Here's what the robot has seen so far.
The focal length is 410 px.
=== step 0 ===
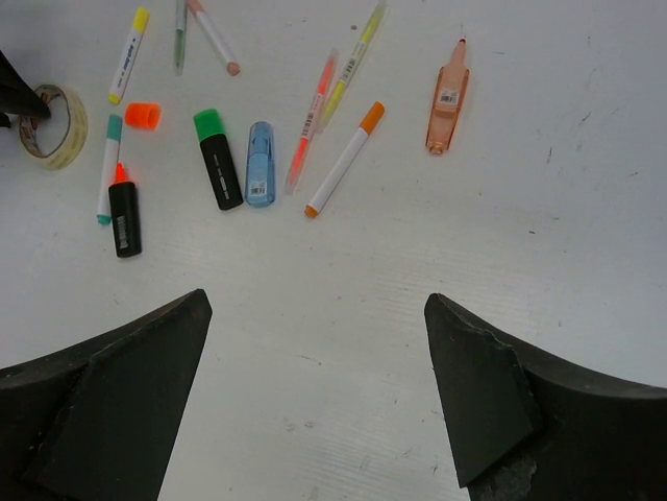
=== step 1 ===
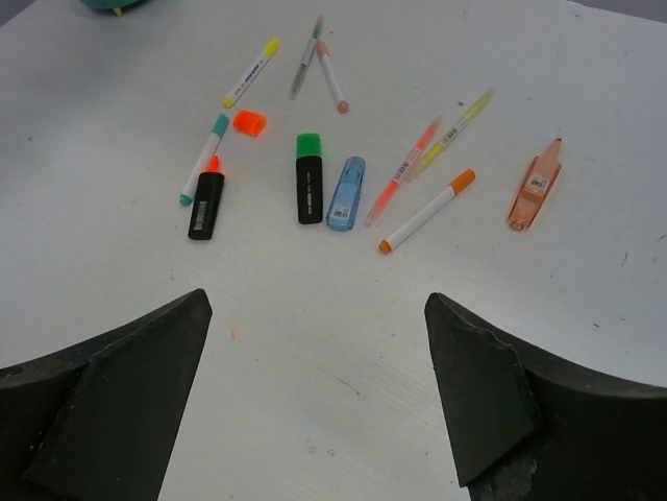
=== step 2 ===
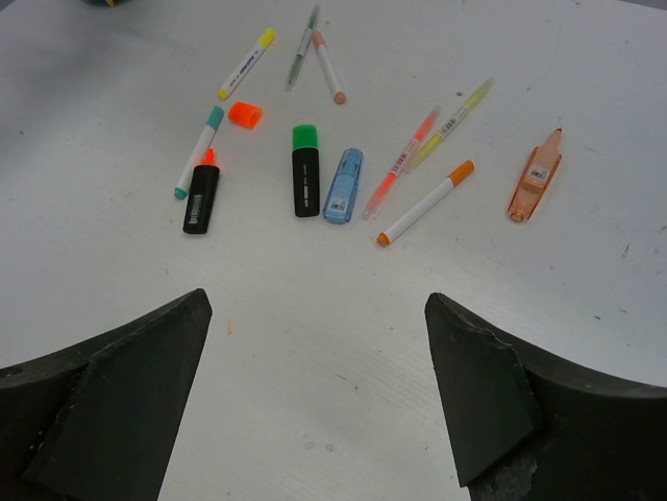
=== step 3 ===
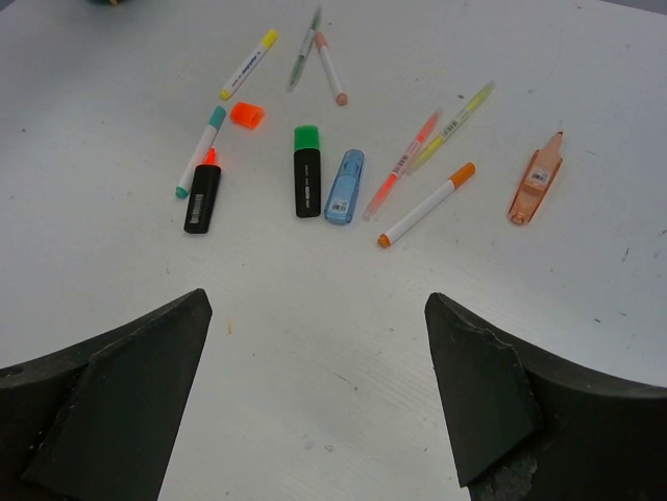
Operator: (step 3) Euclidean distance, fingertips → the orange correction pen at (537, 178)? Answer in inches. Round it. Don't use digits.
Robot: Twelve inches
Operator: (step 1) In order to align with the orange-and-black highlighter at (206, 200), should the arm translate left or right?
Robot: Left
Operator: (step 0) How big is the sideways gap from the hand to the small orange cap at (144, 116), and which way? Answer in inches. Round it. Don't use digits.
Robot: Eight inches left
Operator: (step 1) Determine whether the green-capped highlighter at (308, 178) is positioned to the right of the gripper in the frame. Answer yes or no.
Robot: No
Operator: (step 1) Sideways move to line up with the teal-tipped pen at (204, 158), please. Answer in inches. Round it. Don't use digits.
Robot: Five inches left
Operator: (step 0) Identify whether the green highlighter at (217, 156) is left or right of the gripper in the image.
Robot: Left
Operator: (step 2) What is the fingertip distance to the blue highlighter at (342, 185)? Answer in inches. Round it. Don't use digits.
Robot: Ten inches
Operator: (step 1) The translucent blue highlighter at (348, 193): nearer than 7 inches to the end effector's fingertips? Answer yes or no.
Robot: No
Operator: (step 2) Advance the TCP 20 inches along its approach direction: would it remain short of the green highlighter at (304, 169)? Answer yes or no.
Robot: No
